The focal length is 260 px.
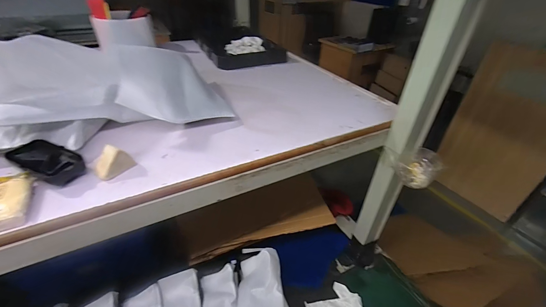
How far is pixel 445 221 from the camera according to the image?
5.725ft

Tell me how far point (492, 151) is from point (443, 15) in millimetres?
2077

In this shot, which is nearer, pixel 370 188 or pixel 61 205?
pixel 61 205

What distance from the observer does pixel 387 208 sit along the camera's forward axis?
2.083 feet

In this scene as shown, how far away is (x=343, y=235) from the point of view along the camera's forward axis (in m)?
0.84

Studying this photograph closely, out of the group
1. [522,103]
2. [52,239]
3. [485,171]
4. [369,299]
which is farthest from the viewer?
[485,171]

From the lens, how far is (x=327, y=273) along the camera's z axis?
2.358 feet

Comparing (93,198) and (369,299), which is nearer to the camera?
(93,198)

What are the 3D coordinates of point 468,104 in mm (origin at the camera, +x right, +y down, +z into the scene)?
(1505, -377, 1970)

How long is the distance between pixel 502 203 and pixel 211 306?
7.661ft

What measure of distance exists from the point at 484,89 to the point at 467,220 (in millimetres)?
954

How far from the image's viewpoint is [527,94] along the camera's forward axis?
1.64 m

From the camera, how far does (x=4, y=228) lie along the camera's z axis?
28.3 cm

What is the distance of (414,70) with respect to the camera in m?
0.44

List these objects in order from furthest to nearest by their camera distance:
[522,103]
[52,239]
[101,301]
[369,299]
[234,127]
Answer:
[522,103] → [369,299] → [101,301] → [234,127] → [52,239]

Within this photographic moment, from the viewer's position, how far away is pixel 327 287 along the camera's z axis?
2.267ft

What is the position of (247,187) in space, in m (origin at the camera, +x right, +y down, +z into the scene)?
(-0.042, 0.055, 0.412)

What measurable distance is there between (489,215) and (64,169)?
2.65 metres

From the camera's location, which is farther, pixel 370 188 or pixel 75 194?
pixel 370 188

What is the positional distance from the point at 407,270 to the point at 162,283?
75.1cm

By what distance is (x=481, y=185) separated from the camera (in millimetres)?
2039

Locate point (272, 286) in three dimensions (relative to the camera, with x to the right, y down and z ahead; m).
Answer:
(-0.001, 0.289, 0.554)

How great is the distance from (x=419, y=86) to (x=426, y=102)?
0.107 ft
